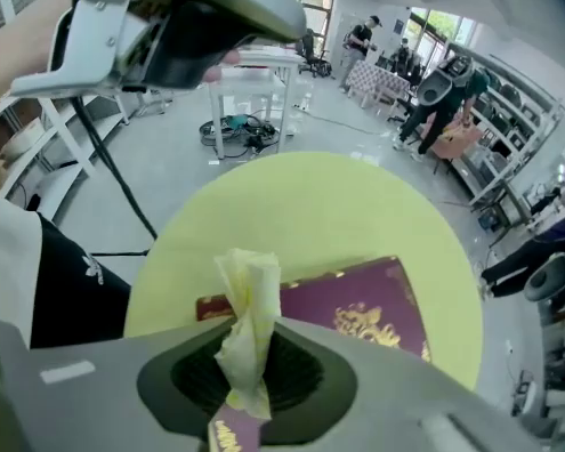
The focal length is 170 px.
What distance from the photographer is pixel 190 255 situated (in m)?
0.184

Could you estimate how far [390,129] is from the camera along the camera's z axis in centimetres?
235.7

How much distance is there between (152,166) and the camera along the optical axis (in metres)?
1.158

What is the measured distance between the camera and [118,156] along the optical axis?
3.763 ft

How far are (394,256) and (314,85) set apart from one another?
394.8 centimetres

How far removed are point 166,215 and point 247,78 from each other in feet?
3.761

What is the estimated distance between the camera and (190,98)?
6.291 feet

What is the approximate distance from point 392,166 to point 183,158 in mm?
2107

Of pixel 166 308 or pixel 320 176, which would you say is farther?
pixel 320 176

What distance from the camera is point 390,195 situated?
0.308m

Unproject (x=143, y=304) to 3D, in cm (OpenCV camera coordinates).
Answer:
(-15.2, 8.8, 14.2)

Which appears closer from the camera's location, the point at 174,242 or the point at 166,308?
the point at 166,308

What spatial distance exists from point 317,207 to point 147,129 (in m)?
2.189

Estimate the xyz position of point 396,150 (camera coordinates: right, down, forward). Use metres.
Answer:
(1.502, -0.974, 1.996)

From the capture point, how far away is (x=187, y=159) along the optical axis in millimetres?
1261

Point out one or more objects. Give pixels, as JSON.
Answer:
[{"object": "pale yellow cloth", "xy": [247, 308]}]

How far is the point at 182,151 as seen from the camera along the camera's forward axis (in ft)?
4.271

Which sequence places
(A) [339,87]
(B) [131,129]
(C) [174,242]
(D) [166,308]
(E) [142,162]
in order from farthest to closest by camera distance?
(A) [339,87], (B) [131,129], (E) [142,162], (C) [174,242], (D) [166,308]
